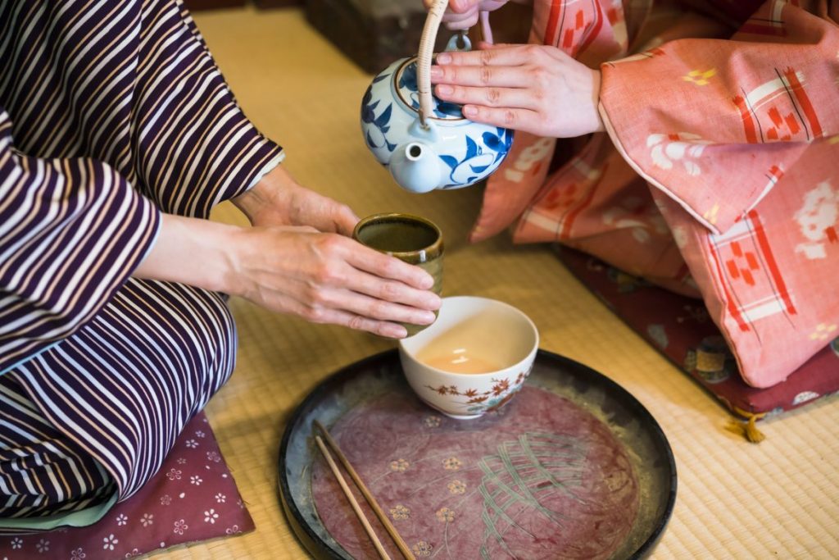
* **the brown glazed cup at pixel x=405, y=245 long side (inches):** 3.2
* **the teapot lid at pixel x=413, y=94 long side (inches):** 2.6
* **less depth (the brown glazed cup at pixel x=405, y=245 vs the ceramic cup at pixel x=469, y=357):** brown glazed cup
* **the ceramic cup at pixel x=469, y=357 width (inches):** 4.9
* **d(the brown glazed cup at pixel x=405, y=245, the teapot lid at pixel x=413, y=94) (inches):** 4.9
